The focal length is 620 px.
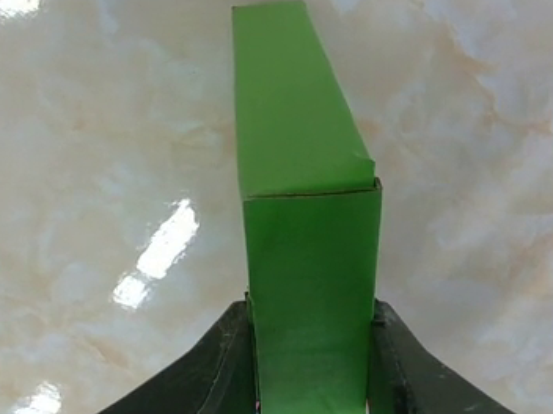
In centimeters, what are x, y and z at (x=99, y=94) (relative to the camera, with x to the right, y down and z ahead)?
(-6.4, -4.0, 22.7)

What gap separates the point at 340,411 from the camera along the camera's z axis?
0.451 ft

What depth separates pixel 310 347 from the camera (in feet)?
0.410

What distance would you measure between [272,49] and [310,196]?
0.219 feet

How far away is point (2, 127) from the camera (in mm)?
224

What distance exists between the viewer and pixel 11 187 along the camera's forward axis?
0.765 feet

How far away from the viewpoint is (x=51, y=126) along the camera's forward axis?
0.227 meters

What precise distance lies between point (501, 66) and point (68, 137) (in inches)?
7.01

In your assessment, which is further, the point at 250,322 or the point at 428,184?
the point at 428,184

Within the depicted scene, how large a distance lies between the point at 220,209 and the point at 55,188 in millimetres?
64

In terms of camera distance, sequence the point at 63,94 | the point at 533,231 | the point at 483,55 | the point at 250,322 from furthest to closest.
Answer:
1. the point at 533,231
2. the point at 483,55
3. the point at 63,94
4. the point at 250,322

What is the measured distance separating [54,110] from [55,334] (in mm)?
97

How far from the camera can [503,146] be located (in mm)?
276

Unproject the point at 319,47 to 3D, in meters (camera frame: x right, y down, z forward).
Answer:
(0.011, -0.040, 0.157)

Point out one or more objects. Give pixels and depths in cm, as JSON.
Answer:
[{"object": "paper box", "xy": [303, 251], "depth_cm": 11.1}]

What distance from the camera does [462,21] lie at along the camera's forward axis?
0.247m

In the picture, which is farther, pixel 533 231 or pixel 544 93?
pixel 533 231

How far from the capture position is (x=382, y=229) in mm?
279
